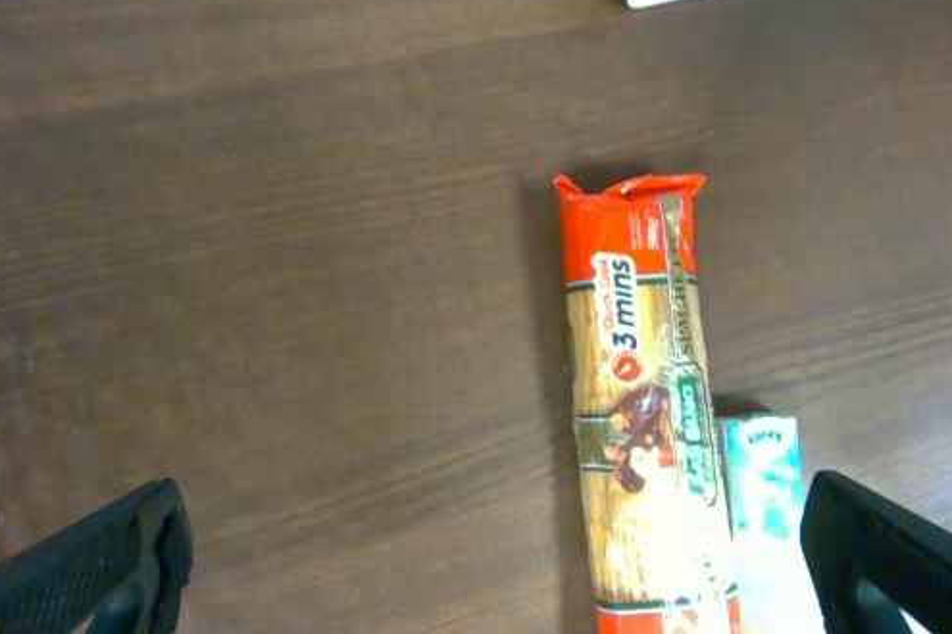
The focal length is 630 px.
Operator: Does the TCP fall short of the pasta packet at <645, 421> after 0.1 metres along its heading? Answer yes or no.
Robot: yes
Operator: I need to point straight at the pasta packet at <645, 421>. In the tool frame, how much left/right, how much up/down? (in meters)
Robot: 0.082 metres to the right / 0.150 metres down
